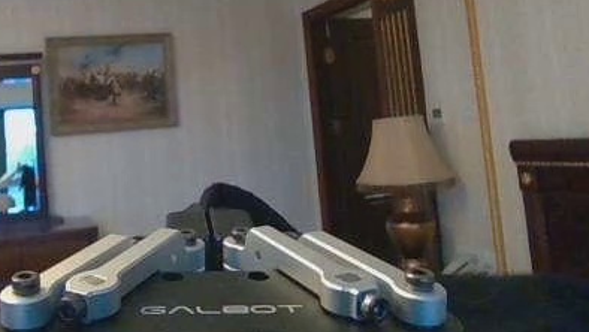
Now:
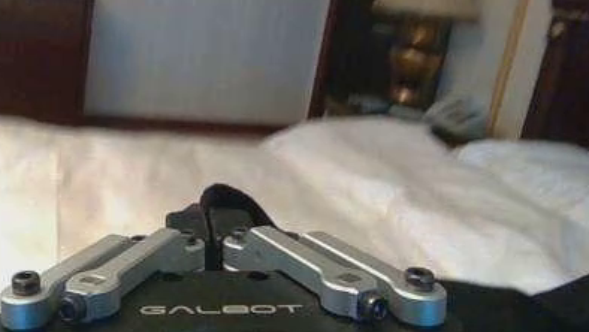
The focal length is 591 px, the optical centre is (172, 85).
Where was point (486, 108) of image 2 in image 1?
[494, 263]
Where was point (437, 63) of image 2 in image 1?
[433, 229]
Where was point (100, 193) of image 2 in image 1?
out of view
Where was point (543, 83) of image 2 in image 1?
[533, 230]
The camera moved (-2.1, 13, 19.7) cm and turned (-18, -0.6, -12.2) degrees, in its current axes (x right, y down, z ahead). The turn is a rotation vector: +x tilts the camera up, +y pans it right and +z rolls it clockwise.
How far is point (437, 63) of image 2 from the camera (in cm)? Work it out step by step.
Match in image 1: (433, 229)
Lens distortion: small
With the camera's turn undone = (433, 229) rotated by (18, 0.6, 12.2) degrees = (414, 93)
Disparity in y = 93 - 63 = 30 px
Pixels from centre = 93 - 85 = 8 px
Depth = (focal length · move down - pixels from centre · move ahead) / disparity = (591 · 13 - 8 · 19.7) / 30 = (7683 - 157.6) / 30 = 7525.4 / 30 = 250.8 cm
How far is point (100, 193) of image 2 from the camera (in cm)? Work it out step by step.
Match in image 1: out of view, so can't triangulate
Depth by eye ≈ 123.3 cm
